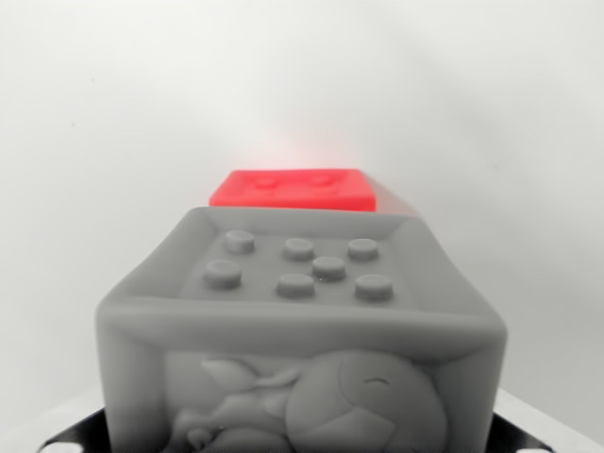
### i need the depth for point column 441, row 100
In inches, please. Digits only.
7.7

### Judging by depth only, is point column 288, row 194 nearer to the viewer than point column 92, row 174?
yes

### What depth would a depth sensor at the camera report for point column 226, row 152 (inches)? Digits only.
7.9

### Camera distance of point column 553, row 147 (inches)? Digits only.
7.9

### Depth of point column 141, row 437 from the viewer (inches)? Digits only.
3.0

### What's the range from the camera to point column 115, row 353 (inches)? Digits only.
2.7

